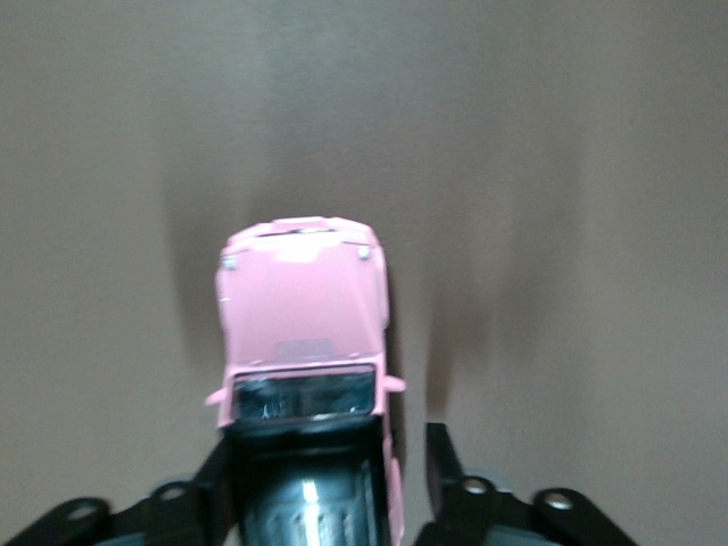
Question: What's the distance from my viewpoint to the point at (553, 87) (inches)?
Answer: around 5.8 in

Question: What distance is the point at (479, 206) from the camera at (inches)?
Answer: around 6.0 in

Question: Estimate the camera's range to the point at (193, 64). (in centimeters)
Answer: around 14.4 cm

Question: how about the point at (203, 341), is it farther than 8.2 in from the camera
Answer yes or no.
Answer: no

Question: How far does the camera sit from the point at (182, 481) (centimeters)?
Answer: around 12.0 cm

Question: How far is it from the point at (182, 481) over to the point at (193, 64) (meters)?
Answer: around 0.129 m

